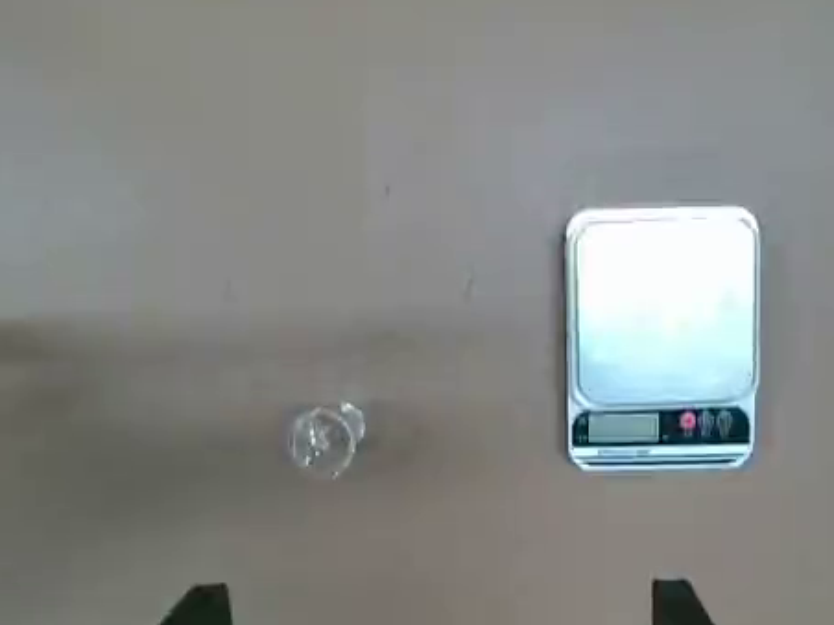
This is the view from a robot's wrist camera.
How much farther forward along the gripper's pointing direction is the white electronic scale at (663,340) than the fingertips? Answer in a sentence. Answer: The approach depth from the fingertips to the white electronic scale is about 388 mm.
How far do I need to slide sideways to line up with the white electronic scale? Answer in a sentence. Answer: The sideways correction needed to align the end effector with the white electronic scale is 140 mm to the right.
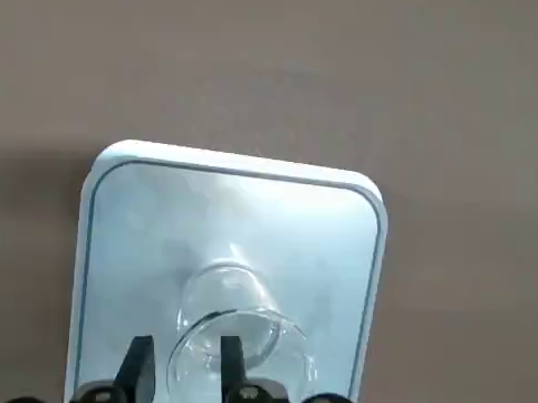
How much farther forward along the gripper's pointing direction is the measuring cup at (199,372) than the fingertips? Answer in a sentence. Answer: The approach depth from the fingertips to the measuring cup at (199,372) is about 39 mm.
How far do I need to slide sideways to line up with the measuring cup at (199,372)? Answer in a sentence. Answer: The sideways correction needed to align the end effector with the measuring cup at (199,372) is 2 mm to the right.
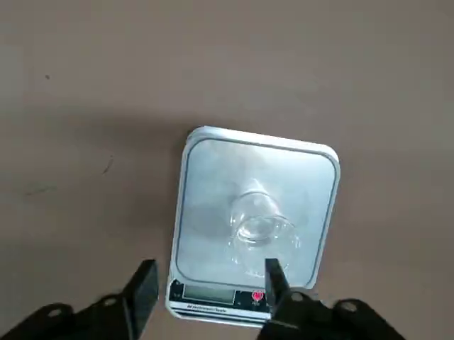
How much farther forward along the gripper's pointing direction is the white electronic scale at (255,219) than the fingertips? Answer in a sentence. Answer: The approach depth from the fingertips to the white electronic scale at (255,219) is about 100 mm.
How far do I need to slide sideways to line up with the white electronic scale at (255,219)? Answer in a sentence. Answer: The sideways correction needed to align the end effector with the white electronic scale at (255,219) is 33 mm to the right.
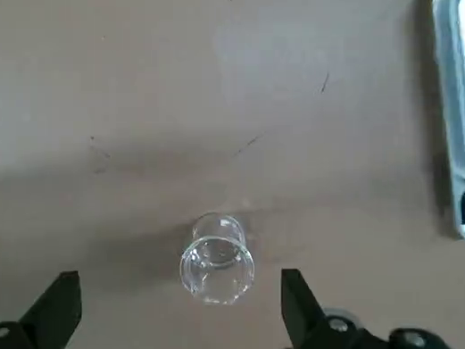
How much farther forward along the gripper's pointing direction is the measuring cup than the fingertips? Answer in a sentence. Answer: The approach depth from the fingertips to the measuring cup is about 132 mm.
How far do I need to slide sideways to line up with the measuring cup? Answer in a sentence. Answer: The sideways correction needed to align the end effector with the measuring cup is 21 mm to the right.
